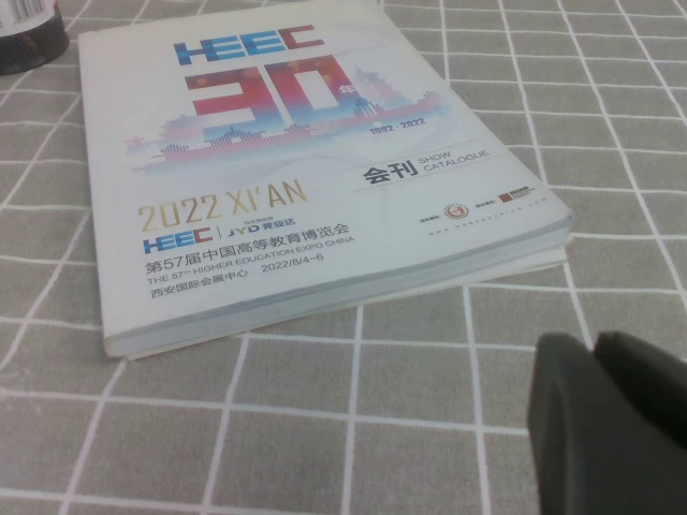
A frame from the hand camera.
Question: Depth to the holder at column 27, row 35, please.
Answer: 44.4 centimetres

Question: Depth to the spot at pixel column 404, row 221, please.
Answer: 30.9 centimetres

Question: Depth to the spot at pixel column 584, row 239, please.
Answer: 32.3 centimetres

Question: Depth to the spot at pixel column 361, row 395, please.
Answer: 25.7 centimetres

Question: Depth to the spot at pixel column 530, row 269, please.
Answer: 30.7 centimetres

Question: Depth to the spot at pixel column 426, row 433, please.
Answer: 24.5 centimetres

